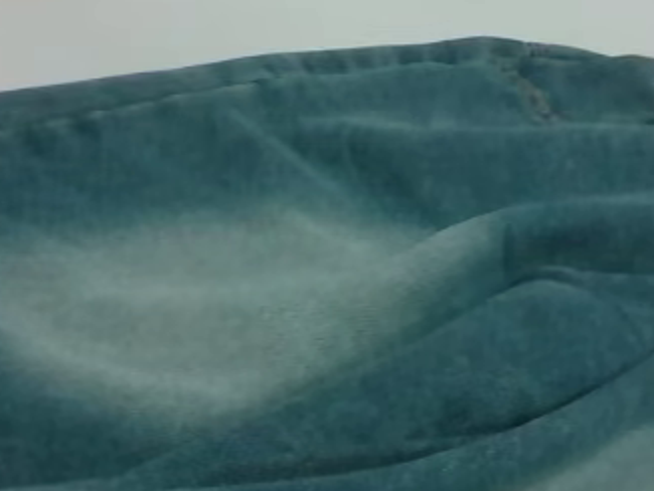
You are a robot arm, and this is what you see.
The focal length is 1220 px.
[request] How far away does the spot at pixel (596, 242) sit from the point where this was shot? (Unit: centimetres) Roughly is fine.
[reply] 42 cm
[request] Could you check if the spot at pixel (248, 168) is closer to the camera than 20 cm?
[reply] No
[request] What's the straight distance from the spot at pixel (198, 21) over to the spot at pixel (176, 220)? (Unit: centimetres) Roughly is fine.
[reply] 16 cm
